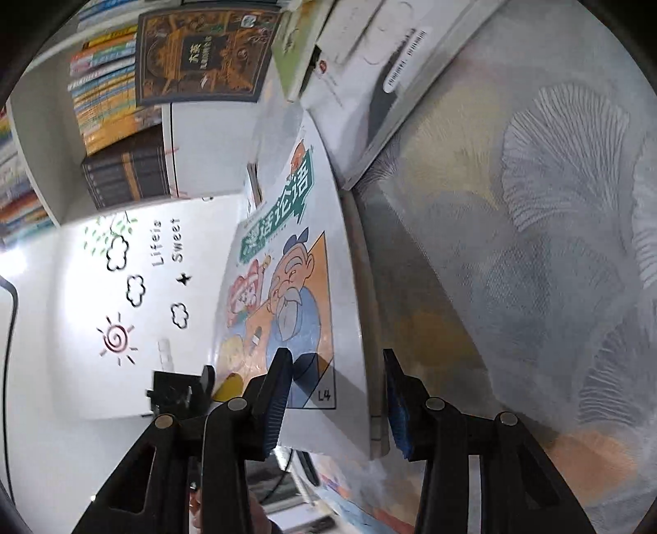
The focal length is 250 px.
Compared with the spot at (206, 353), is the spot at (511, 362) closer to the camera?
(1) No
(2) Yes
(2)
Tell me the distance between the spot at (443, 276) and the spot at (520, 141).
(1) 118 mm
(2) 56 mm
(2)
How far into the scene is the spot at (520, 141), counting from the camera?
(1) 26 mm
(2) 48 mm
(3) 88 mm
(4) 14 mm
(2)
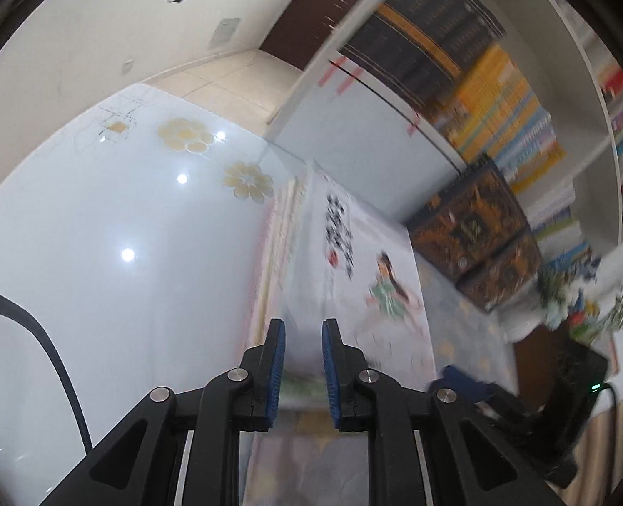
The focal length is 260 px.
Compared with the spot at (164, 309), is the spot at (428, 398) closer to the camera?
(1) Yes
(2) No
(1)
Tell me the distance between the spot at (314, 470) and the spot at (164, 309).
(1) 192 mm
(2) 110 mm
(1)
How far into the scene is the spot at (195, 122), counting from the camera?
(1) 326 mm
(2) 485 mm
(1)
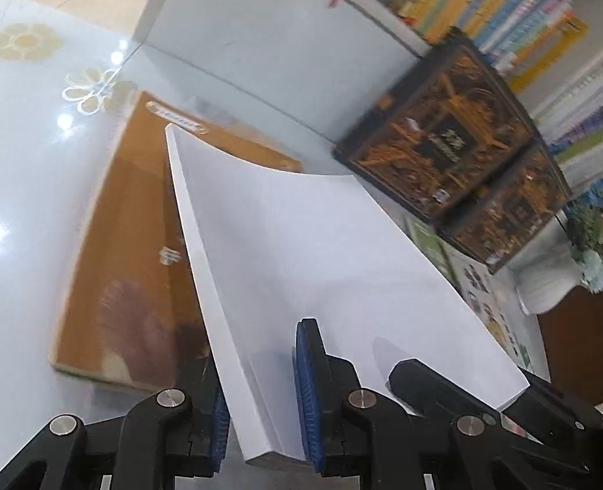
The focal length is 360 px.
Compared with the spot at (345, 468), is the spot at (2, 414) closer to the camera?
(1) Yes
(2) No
(2)
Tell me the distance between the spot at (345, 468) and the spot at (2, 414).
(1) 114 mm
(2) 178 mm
(2)
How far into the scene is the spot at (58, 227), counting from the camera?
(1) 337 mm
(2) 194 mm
(2)
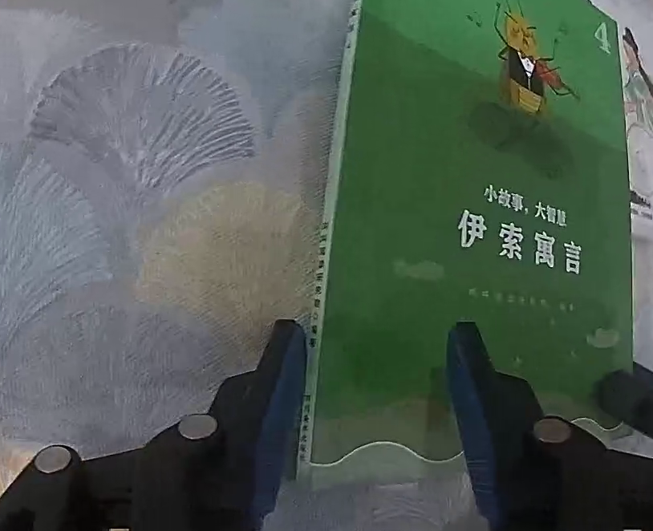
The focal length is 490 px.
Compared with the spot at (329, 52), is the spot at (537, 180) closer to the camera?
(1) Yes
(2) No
(2)
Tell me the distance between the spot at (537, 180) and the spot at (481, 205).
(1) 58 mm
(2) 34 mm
(2)
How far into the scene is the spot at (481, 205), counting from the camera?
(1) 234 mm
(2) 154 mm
(2)
